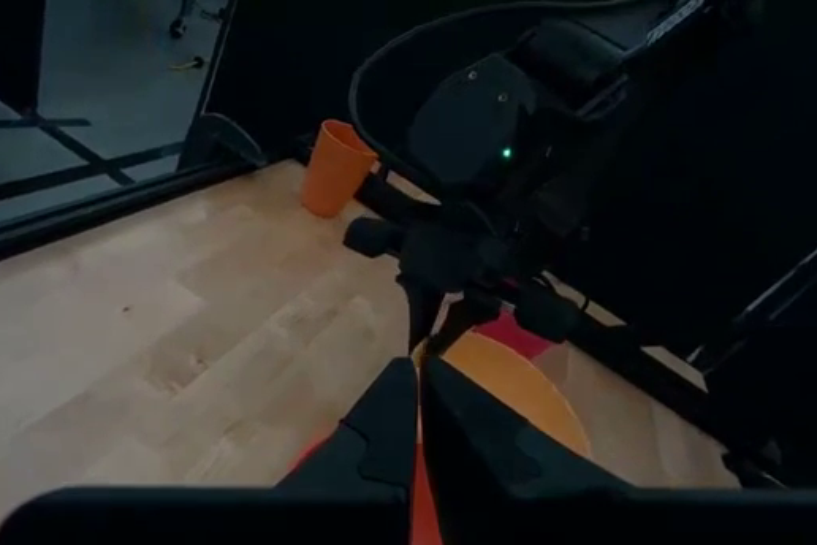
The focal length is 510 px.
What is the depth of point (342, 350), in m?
0.493
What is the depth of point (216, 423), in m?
0.369
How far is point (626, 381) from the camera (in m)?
0.716
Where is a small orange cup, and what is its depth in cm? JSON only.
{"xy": [342, 159], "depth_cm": 62.0}
